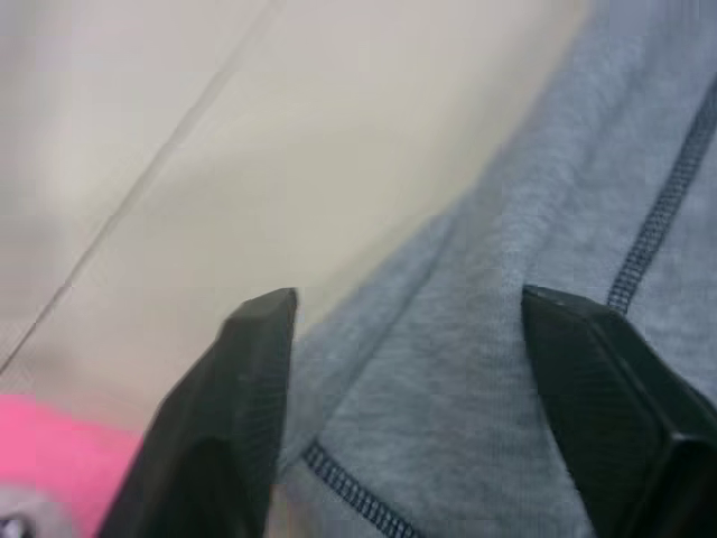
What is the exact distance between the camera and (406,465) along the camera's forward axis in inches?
3.82

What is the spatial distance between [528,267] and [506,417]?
3.2 centimetres

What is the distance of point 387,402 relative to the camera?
0.102 m

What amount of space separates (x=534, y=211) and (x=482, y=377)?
1.56 inches

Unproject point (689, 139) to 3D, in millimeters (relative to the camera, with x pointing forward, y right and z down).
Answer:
(111, 84, -33)

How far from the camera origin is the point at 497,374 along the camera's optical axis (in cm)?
9.2

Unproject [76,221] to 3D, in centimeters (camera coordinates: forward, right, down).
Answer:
(17.1, -11.0, -1.9)

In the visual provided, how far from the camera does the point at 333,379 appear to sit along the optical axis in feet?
0.337

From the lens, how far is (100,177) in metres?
0.177

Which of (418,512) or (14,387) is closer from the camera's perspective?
(418,512)

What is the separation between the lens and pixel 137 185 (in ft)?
0.569

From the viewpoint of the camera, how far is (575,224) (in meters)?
0.100

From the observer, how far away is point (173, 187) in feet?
0.559

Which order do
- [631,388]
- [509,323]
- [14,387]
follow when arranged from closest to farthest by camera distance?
[631,388], [509,323], [14,387]

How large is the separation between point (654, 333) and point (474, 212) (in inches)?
2.01

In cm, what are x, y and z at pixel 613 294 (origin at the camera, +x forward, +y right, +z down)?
(9.7, 5.6, 0.5)

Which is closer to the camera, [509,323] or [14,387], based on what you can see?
[509,323]

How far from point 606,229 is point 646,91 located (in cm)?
4.2

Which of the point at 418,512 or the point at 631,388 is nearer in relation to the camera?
the point at 631,388

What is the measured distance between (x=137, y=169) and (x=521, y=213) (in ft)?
0.489

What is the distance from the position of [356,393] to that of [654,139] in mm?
99

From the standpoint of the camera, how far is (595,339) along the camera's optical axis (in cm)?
7.0

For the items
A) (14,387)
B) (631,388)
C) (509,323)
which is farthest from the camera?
(14,387)
